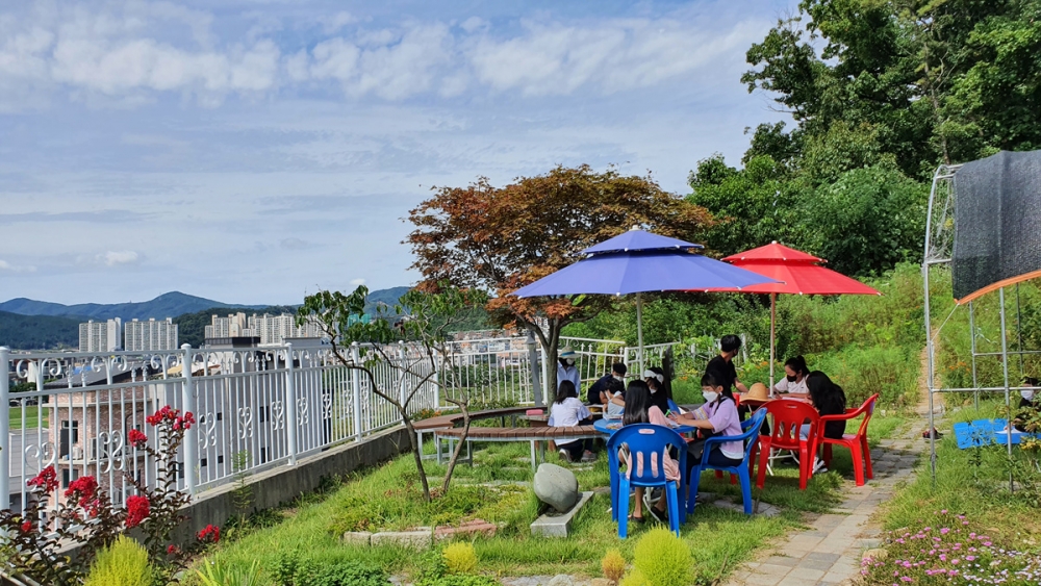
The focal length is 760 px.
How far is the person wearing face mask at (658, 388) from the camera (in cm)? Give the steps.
Edge pixels: (654, 367), (664, 414)
Actual span ≈ 39.5 cm
Span in pixels = √((664 − 654)² + (414 − 367)²) = 48 px
Depth = focal length × actual span ÷ span in pixels = 760 × 39.5 ÷ 48 = 625.4 cm
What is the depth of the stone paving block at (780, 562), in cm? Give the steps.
Edge pixels: (767, 559), (799, 563)
Actual span ≈ 20.2 cm
Span in pixels = √((799 − 767)² + (563 − 559)²) = 32 px
Depth = focal length × actual span ÷ span in pixels = 760 × 20.2 ÷ 32 = 479.8 cm
